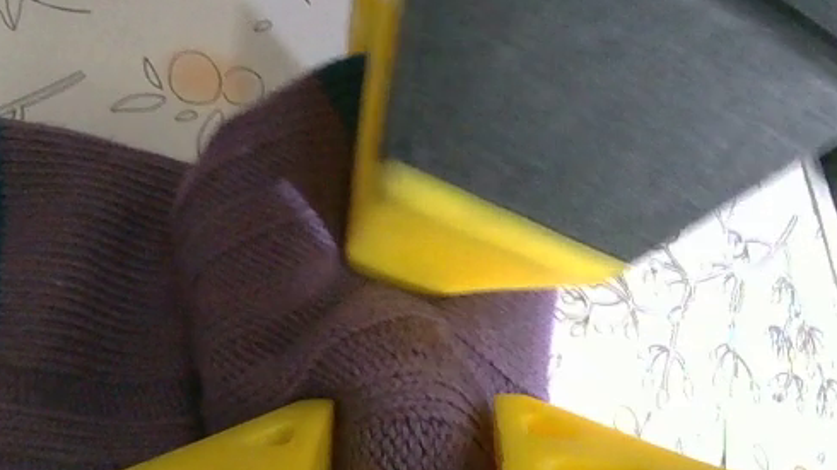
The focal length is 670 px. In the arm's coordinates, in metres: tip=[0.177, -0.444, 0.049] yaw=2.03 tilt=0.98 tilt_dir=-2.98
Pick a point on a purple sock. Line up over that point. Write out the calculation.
Purple sock: pixel (323, 291)
Spot straight below the gripper: (409, 432)
Gap right in the picture ≈ -0.015 m
Gap up in the picture ≈ 0.017 m
Picture right, in the arm's axes = (cos(yaw), sin(yaw)) = (cos(2.03), sin(2.03)) = (-0.443, 0.896)
Picture up, in the arm's axes = (-sin(yaw), cos(yaw)) = (-0.896, -0.443)
Move = gap right × picture right + gap up × picture up = -0.015 × (-0.443, 0.896) + 0.017 × (-0.896, -0.443) = (-0.009, -0.021) m
Target = tip + move = (0.177, -0.444) + (-0.009, -0.021) = (0.168, -0.465) m
Distance to move = √((-0.009)² + (-0.021)²) = 0.023 m
Lined up before the move (within 0.02 m)? 0.023 ≥ 0.02, so no
